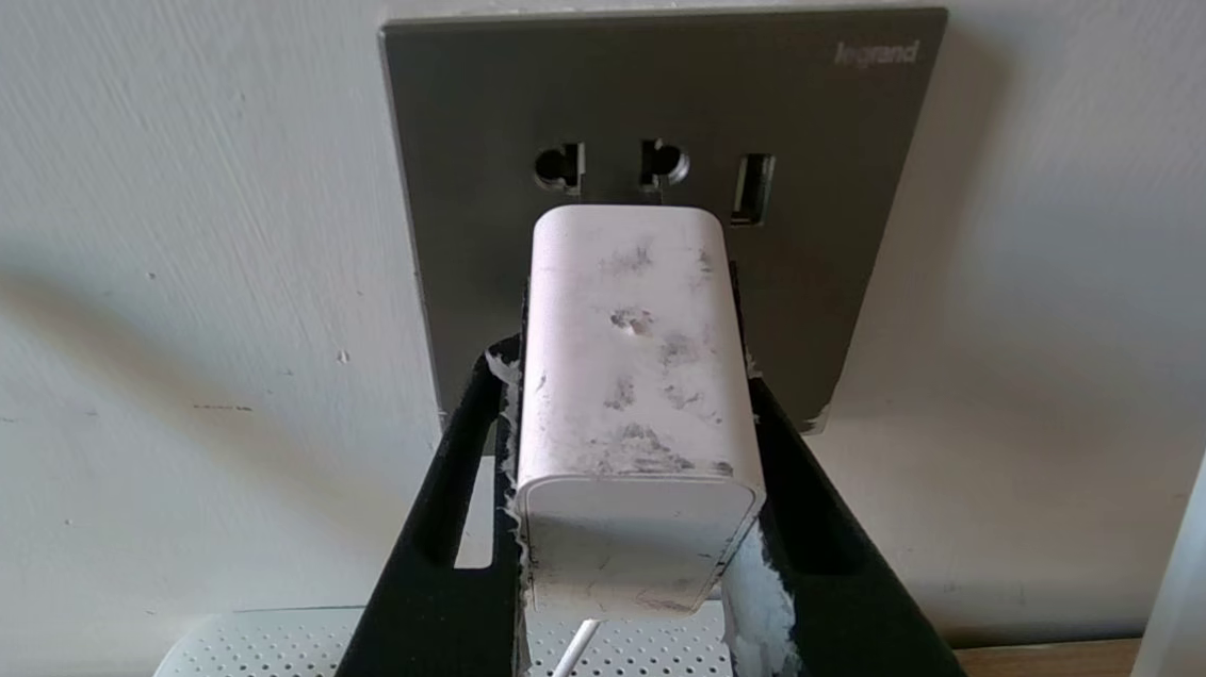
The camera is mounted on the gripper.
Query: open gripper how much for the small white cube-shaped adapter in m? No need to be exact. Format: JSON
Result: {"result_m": 0.03}
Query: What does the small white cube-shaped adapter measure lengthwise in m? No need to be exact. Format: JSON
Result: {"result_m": 0.06}
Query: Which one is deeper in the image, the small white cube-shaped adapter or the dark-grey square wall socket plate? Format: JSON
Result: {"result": "dark-grey square wall socket plate"}
